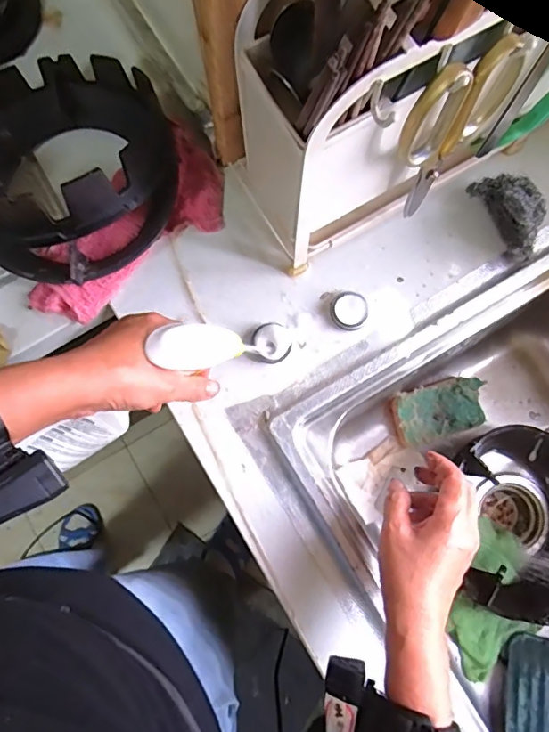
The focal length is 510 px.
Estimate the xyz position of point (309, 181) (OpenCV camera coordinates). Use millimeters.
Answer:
(26, -136, 377)

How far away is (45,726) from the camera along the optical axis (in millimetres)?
214

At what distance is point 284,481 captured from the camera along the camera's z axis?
50.5 centimetres

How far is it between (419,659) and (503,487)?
0.405m

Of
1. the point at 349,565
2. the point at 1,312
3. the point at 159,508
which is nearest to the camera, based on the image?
the point at 349,565

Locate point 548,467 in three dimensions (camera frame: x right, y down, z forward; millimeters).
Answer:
(344, 128, 645)

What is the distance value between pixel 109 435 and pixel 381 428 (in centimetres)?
37.2

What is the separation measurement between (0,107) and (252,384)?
403 millimetres

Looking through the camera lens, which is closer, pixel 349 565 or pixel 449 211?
pixel 349 565

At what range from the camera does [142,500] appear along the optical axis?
1282mm

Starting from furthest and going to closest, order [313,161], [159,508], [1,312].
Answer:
1. [159,508]
2. [1,312]
3. [313,161]

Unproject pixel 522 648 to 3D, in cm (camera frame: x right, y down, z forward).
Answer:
(30.9, 35.3, 64.0)

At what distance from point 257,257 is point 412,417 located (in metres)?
0.295

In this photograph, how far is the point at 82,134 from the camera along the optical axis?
0.577 meters

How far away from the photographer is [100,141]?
578 millimetres

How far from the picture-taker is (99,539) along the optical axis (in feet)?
4.224

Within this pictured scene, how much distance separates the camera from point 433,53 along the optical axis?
0.308 m

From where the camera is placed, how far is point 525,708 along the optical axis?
0.618m

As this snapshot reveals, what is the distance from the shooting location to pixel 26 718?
0.215 metres

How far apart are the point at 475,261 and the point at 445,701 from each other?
1.331 ft

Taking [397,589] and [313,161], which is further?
[397,589]

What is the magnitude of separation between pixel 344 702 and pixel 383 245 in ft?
1.383

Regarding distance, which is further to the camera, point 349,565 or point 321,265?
point 321,265
